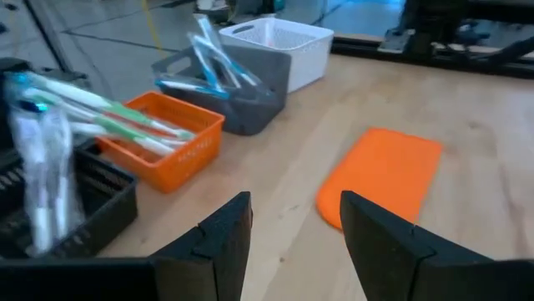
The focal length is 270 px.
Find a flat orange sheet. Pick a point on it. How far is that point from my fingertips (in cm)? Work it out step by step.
Where the fingertips would meet: pixel (294, 200), depth ≈ 11.0 cm
Flat orange sheet: pixel (380, 170), depth ≈ 32.7 cm
Ahead = object depth - fingertip depth = 32.7 - 11.0 = 21.7 cm
Right of the fingertips ≈ 12.4 cm
Down from the fingertips ≈ 0.2 cm
Distance = √(ahead² + right² + down²) = √(21.7² + 12.4² + 0.2²) = 25.0 cm
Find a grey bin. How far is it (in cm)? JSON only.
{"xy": [249, 105], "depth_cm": 36.7}
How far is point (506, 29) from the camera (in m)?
0.792
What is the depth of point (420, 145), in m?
0.364
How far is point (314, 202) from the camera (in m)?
0.297
